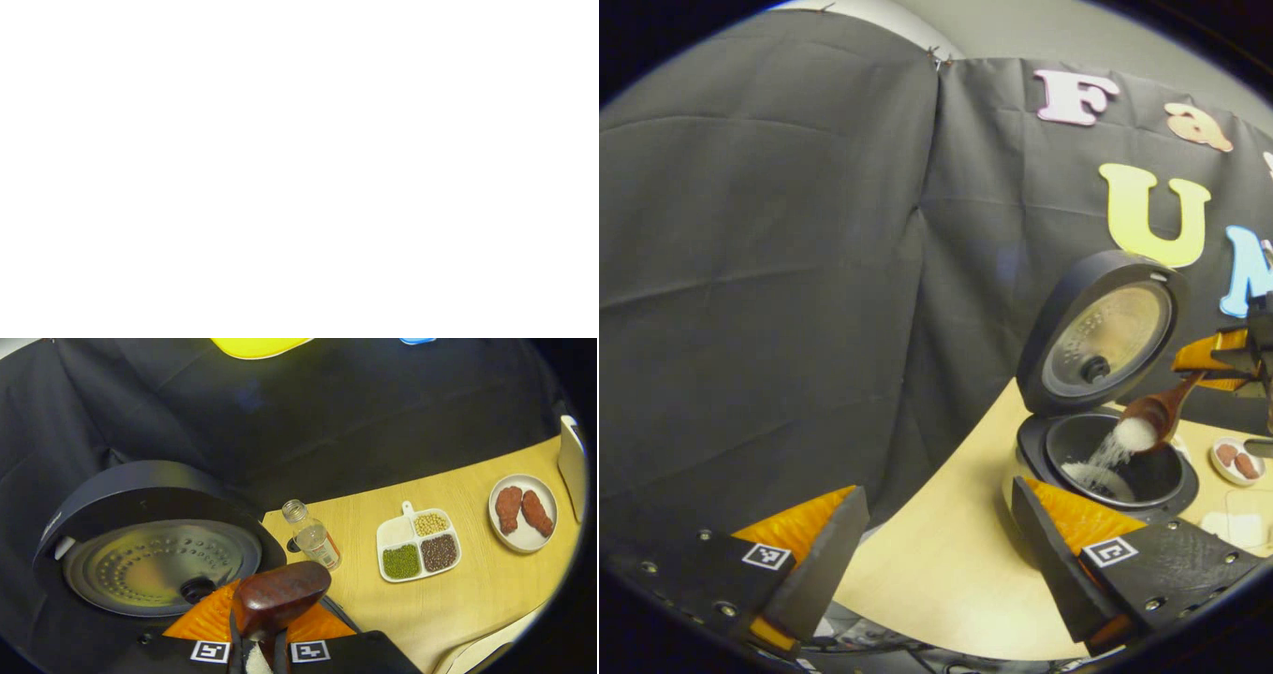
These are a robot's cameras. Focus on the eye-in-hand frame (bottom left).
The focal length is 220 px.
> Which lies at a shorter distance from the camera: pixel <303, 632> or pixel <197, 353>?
pixel <303, 632>
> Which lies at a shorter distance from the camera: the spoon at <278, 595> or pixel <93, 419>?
spoon at <278, 595>
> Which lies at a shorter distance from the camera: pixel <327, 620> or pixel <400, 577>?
pixel <327, 620>
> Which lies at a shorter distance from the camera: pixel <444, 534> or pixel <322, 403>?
pixel <444, 534>
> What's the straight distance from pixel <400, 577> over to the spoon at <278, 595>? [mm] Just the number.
353
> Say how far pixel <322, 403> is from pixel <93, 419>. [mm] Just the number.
713
